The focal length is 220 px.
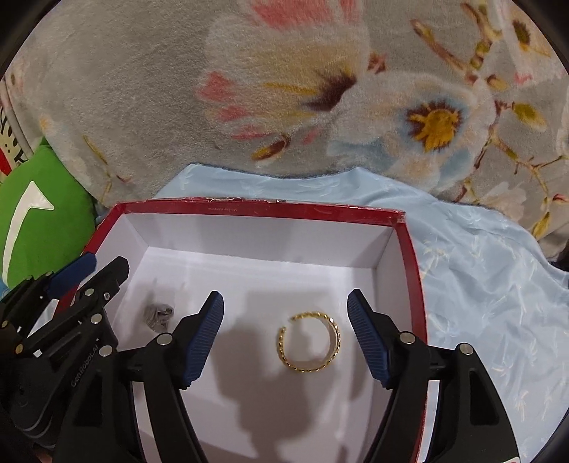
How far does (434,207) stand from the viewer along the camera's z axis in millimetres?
229

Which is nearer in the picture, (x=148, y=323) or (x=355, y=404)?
(x=355, y=404)

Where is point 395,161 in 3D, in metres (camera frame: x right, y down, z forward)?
(0.134, -0.095, 0.234)

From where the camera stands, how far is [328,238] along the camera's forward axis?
0.206 m

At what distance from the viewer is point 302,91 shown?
181mm

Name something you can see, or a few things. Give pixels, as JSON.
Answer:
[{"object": "gold open bangle", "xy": [308, 341]}]

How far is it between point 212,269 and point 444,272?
10.76 inches

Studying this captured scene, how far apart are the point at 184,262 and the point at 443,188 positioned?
1.244 ft

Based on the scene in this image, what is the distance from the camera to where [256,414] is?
151mm

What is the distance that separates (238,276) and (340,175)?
0.573 ft

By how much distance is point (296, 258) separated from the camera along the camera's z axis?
24.1 cm

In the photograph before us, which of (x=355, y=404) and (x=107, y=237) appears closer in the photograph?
(x=355, y=404)

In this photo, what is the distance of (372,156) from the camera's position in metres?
0.239

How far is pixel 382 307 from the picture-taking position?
0.627 ft

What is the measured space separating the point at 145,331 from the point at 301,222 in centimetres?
21.8

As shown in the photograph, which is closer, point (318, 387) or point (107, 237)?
point (318, 387)

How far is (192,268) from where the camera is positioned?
0.257 meters

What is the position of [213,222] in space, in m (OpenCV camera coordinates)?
(-0.073, -0.018, 0.215)
